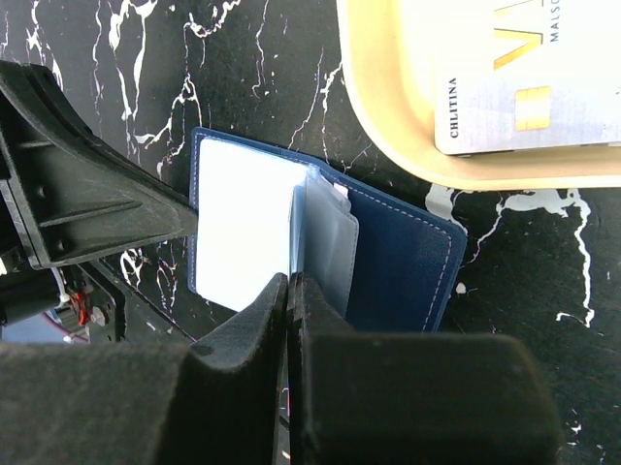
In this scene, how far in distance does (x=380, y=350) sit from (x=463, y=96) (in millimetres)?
105

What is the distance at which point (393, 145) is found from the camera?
108mm

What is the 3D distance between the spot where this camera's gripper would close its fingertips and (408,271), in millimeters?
49

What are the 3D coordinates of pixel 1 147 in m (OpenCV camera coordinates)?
(-0.141, -0.040, 0.172)

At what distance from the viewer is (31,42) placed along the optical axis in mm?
292

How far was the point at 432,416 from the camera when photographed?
30 mm

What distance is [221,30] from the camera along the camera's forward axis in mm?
185

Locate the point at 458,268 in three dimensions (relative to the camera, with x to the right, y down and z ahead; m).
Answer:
(0.058, 0.013, 0.149)

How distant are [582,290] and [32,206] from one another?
0.778 feet

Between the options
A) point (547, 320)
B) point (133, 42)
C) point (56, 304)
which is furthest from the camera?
point (56, 304)

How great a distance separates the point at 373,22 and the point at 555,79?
5.4 cm

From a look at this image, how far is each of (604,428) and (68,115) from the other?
11.08 inches

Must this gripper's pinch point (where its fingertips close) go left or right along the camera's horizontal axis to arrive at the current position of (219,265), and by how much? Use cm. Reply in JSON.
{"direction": "left", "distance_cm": 4.4}

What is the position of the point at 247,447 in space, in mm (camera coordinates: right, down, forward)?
(-11, 38, 69)

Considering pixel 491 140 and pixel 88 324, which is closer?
pixel 491 140

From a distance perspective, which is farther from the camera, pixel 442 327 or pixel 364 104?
pixel 442 327

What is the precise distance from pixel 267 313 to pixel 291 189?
88mm

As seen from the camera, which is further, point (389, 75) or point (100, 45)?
point (100, 45)

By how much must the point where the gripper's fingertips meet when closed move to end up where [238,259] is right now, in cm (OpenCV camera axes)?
(-3.1, -0.4, 5.8)

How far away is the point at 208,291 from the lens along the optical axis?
23.0 centimetres

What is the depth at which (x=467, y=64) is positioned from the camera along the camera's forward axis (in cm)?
11.2

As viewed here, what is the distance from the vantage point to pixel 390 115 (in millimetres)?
119

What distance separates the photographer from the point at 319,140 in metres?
0.17

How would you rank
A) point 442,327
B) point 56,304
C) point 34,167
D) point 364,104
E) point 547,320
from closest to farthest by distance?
point 364,104 < point 547,320 < point 442,327 < point 34,167 < point 56,304

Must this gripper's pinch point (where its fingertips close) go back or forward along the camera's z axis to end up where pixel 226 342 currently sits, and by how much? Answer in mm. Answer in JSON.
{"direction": "back", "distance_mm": 71}

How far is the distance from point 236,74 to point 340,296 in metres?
0.12

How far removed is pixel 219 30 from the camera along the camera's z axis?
0.18m
